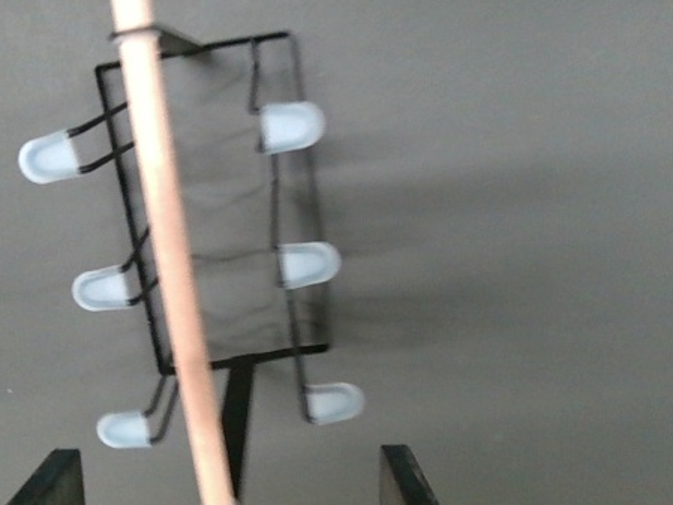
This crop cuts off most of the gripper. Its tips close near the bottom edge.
Measure the gap from the fingertips to the holder near <236, 312>. Use inches. Roughly is fine. Number only. 11
